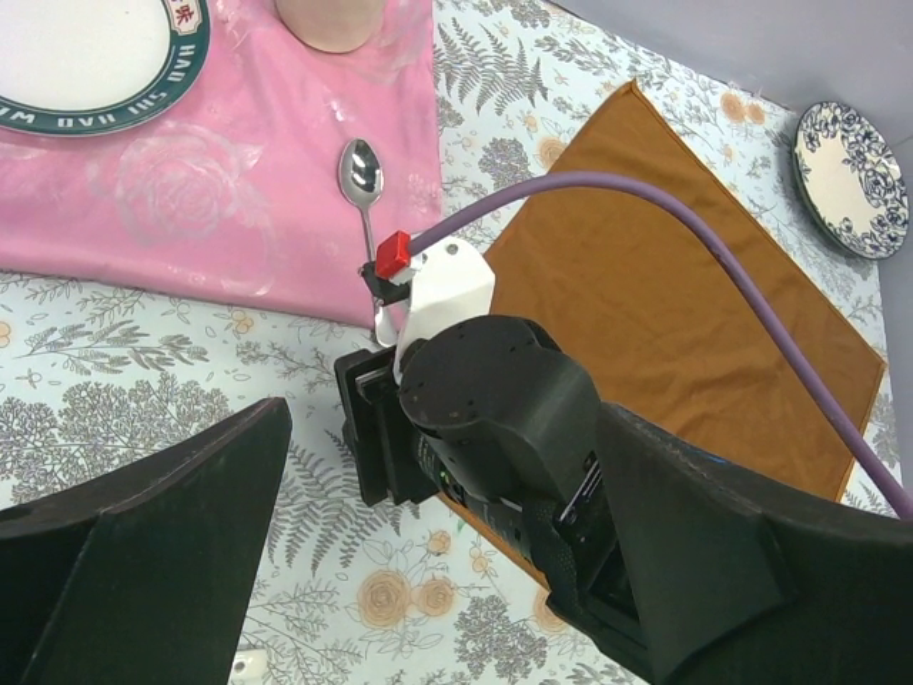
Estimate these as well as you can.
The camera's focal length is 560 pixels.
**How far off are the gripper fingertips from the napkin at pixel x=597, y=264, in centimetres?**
~43.1 centimetres

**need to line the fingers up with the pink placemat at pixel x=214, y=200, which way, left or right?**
left

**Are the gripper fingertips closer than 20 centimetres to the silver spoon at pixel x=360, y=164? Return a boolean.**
false

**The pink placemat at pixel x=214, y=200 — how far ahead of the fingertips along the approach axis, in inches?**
~10.3 inches

